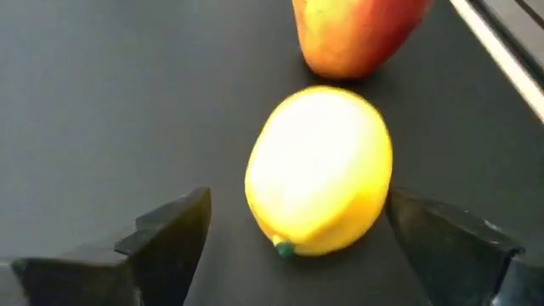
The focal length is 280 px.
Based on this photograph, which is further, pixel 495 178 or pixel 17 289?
pixel 495 178

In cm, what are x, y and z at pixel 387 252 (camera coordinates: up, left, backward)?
(-4.2, -5.0, -12.1)

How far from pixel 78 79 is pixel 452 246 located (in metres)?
0.200

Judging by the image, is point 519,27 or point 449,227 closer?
point 449,227

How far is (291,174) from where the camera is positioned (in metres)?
0.092

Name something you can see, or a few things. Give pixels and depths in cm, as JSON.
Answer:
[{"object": "apple", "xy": [357, 34], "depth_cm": 13.3}, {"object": "lemon", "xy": [321, 170], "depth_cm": 9.0}]

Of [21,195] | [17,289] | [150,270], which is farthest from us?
[21,195]

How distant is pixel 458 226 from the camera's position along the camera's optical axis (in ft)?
0.229

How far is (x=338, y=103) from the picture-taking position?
103 mm

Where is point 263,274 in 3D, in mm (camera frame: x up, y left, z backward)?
(-49, 5, -113)

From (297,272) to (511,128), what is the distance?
6.12 inches

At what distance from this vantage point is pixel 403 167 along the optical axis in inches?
5.67

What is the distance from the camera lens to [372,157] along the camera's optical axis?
0.308ft

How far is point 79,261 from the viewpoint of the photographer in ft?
0.176

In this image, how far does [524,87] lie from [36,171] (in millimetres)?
291

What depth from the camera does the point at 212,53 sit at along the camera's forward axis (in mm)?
182

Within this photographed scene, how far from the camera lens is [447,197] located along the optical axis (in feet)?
0.448

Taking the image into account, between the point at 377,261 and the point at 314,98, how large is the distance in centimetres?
7.5
